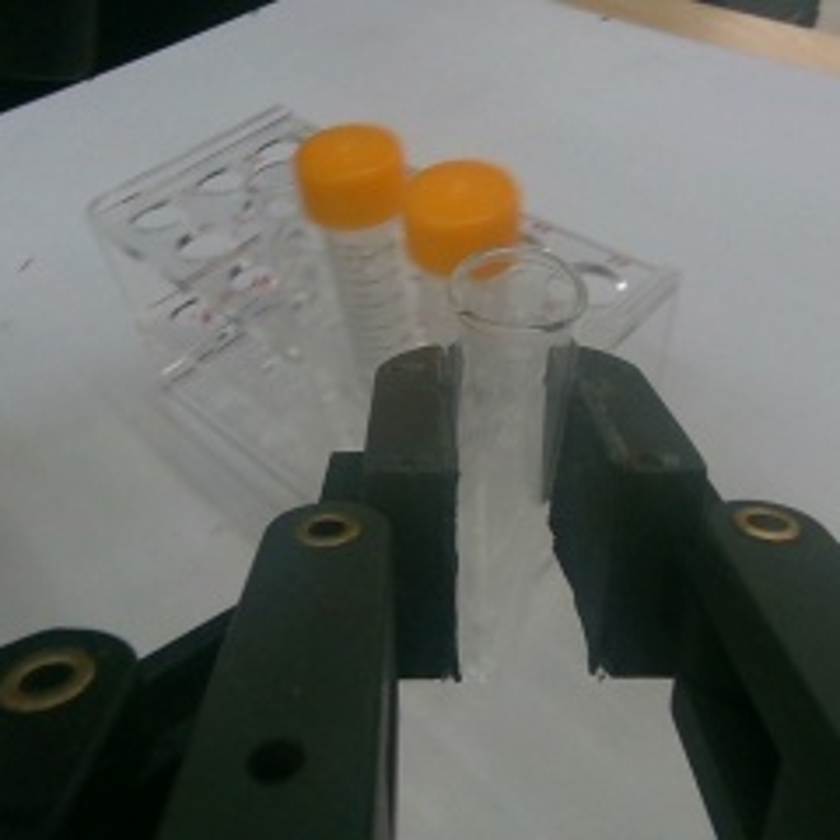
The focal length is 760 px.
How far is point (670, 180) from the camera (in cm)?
34.7
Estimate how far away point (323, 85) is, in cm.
43.4
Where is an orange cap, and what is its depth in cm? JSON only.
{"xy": [348, 162], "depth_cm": 13.8}
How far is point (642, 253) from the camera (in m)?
0.31
